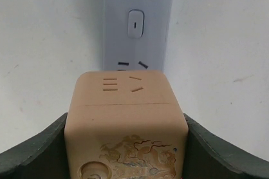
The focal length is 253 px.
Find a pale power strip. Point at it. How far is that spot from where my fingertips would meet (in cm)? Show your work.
Where the fingertips would meet: pixel (126, 119), depth: about 14.9 cm
Pale power strip: pixel (138, 12), depth: about 18.6 cm
Forward = object depth - fingertip depth = 18.6 - 14.9 = 3.7 cm
Right of the fingertips: about 0.8 cm
Down from the fingertips: about -7.5 cm
Straight-line distance = sqrt(forward^2 + right^2 + down^2) = sqrt(3.7^2 + 0.8^2 + (-7.5)^2) = 8.4 cm
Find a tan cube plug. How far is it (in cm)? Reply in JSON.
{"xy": [125, 129], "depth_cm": 11.1}
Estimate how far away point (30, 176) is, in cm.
8.2
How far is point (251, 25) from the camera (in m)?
0.182
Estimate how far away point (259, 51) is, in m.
0.191
